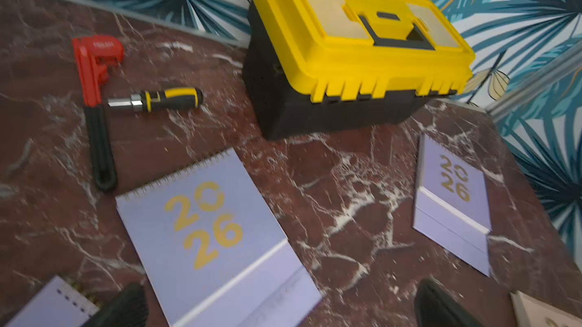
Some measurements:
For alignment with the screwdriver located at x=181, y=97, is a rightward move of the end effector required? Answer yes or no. no
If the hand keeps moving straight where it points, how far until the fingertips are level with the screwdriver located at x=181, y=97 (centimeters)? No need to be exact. 30 centimeters
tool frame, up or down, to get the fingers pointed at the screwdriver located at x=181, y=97 down
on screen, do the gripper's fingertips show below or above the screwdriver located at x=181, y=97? below
